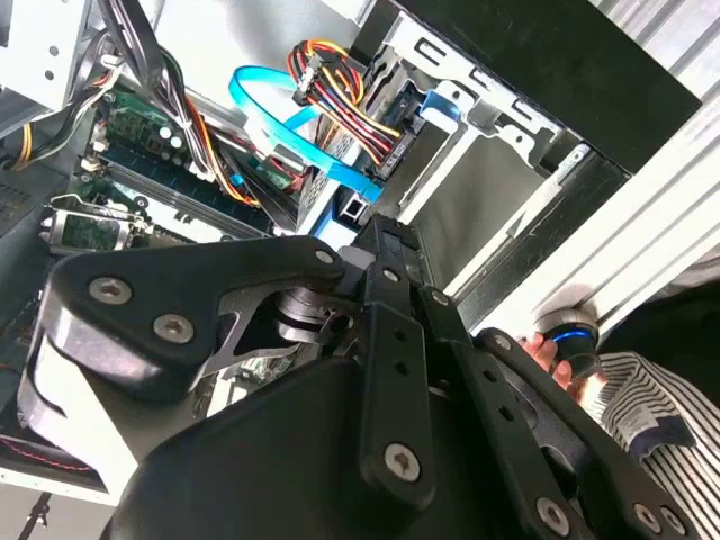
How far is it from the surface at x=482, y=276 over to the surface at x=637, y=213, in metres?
Around 0.271 m
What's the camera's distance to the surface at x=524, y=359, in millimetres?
Around 114 mm
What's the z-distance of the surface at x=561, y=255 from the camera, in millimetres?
Around 433 mm
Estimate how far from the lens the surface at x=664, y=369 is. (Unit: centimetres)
Around 73.8 cm
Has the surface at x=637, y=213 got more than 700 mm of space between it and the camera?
No
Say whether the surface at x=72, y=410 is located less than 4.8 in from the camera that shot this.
Yes
